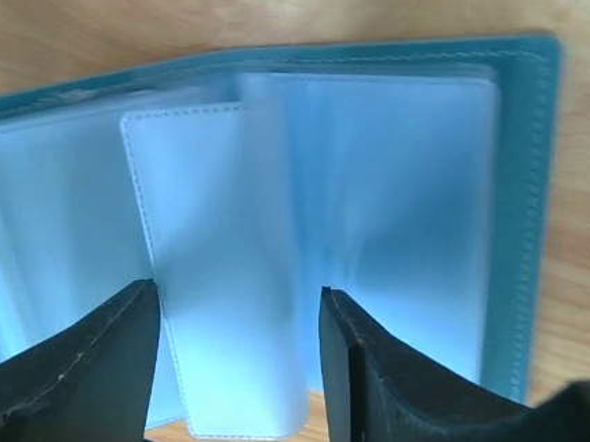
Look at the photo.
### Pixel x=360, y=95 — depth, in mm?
It's 133 mm away.

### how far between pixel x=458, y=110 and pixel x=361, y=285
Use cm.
Roughly 5.0 cm.

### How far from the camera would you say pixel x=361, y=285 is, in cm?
Depth: 15.3 cm.

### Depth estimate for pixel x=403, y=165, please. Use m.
0.137 m from the camera.

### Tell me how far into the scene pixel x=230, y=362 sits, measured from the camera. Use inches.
The depth is 5.9 in.

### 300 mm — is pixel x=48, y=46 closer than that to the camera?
yes

